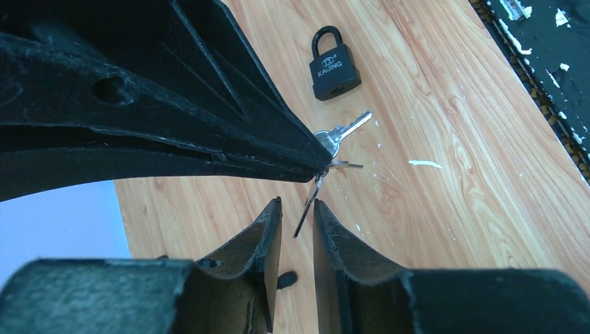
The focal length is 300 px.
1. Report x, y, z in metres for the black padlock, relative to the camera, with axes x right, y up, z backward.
0.041, 0.114, -0.352
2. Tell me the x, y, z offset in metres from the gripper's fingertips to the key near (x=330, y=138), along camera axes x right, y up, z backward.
0.015, 0.031, 0.017
